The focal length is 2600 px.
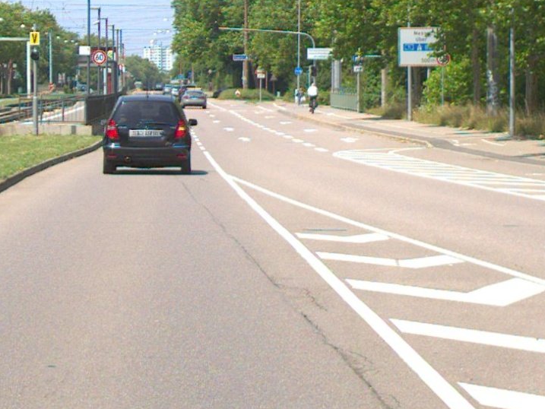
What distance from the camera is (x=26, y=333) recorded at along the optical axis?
55.3 ft

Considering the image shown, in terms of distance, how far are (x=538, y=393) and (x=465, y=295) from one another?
6735 millimetres

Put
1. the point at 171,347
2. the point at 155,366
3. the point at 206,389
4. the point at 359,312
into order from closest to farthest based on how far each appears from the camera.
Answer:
the point at 206,389, the point at 155,366, the point at 171,347, the point at 359,312

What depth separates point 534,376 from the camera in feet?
48.1

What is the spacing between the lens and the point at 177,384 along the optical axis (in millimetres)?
13976

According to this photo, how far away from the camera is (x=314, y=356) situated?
1557 centimetres

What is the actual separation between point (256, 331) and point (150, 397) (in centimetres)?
388

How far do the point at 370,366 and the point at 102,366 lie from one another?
5.09 feet

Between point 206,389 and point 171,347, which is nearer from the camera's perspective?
point 206,389

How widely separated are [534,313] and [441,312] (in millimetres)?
673

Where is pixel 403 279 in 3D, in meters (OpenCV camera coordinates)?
(1.12, 0.63, 22.24)

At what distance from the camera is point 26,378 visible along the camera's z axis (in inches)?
558

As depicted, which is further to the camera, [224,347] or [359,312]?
[359,312]

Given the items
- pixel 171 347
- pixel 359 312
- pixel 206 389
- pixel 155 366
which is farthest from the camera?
pixel 359 312

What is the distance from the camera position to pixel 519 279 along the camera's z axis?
22.5m

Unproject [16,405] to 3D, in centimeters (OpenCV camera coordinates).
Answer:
(-128, 99, 1298)

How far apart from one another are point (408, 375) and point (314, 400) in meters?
1.27

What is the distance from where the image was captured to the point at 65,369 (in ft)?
48.2

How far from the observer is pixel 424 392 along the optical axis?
541 inches

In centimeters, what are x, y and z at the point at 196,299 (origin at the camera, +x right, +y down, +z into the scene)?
(-57, 72, 1975)

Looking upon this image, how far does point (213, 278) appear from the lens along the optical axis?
21957 mm

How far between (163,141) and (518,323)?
1273 inches

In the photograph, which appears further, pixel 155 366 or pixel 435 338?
pixel 435 338
